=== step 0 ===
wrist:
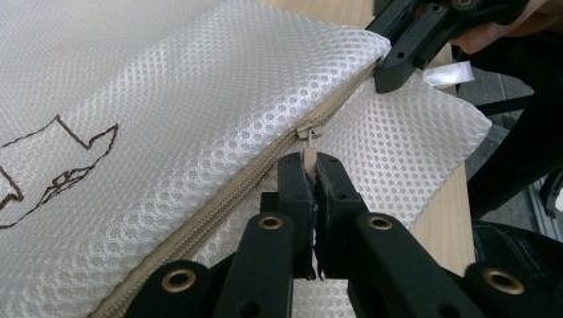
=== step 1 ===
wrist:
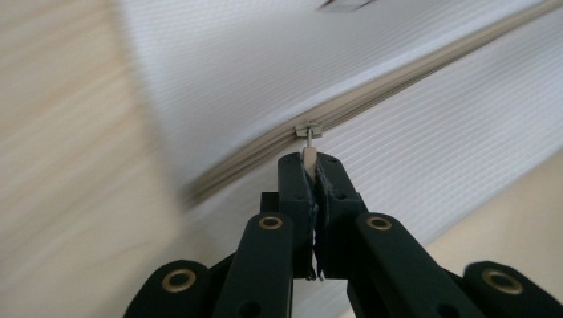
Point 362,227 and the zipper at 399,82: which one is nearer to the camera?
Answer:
point 362,227
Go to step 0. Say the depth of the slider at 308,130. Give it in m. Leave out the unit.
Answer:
0.114
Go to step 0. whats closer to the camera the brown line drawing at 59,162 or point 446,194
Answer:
brown line drawing at 59,162
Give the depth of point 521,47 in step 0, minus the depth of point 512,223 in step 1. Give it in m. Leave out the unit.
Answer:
0.117
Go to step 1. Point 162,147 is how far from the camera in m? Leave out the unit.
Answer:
0.135
